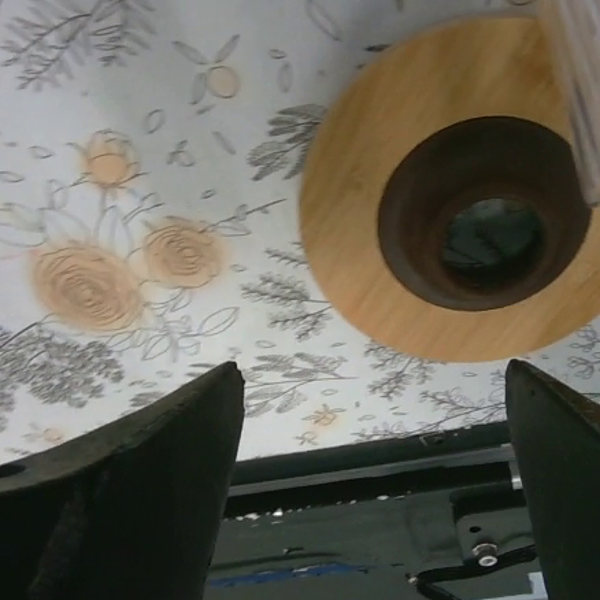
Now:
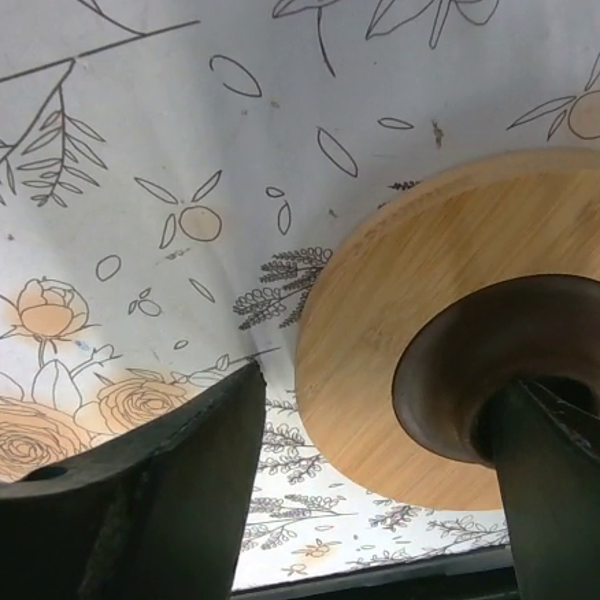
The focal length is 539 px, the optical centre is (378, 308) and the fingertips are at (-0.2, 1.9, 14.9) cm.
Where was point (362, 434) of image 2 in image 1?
[356, 277]
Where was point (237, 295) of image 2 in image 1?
[250, 148]
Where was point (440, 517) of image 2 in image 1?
[431, 386]
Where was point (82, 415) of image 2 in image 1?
[132, 261]
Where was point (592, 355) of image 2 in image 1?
[533, 181]
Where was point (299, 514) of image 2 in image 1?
[307, 375]
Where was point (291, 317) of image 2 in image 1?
[293, 169]
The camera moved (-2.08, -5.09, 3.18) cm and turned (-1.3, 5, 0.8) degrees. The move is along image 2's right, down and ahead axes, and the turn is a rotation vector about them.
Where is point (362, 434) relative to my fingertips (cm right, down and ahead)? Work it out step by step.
Same point in image 1: (356, 277)
Lens distortion: small
Corrected for the turn = (356, 277) rotated by (1.3, -5, -0.8) degrees = (308, 265)
Parallax in y = 265 - 434 = -169 px
Pixels from centre = 265 - 308 = -43 px
Depth = (focal length × move down - pixels from centre × move ahead) / parallax = (539 × (-5.09) - (-43) × 3.18) / (-169) = (-2743.51 - (-136.74)) / (-169) = -2606.77 / (-169) = 15.4 cm
Right of the camera = (x - centre x) × depth / focal length = (362 - 378) × 15.4 / 539 = -0.5 cm
Down from the camera = (y - centre y) × depth / focal length = (434 - 308) × 15.4 / 539 = 3.6 cm
From the fingertips = (right, down, depth) - fingertips = (-0.5, 3.6, 15.4) - (-0.2, 1.9, 14.9) = (-0.3, 1.7, 0.5) cm
Between the fingers? maybe
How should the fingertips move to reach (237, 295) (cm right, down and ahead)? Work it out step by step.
Same point in image 1: (250, 148)
Lens distortion: small
Corrected for the turn = (250, 148) rotated by (1.3, -5, -0.8) degrees = (196, 133)
Parallax in y = 133 - 295 = -162 px
Pixels from centre = 133 - 308 = -175 px
Depth = (focal length × move down - pixels from centre × move ahead) / parallax = (539 × (-5.09) - (-175) × 3.18) / (-162) = (-2743.51 - (-556.5)) / (-162) = -2187.01 / (-162) = 13.5 cm
Right of the camera = (x - centre x) × depth / focal length = (237 - 378) × 13.5 / 539 = -3.5 cm
Down from the camera = (y - centre y) × depth / focal length = (295 - 308) × 13.5 / 539 = -0.3 cm
From the fingertips = (right, down, depth) - fingertips = (-3.5, -0.3, 13.5) - (-0.2, 1.9, 14.9) = (-3.3, -2.2, -1.4) cm
Between the fingers? no
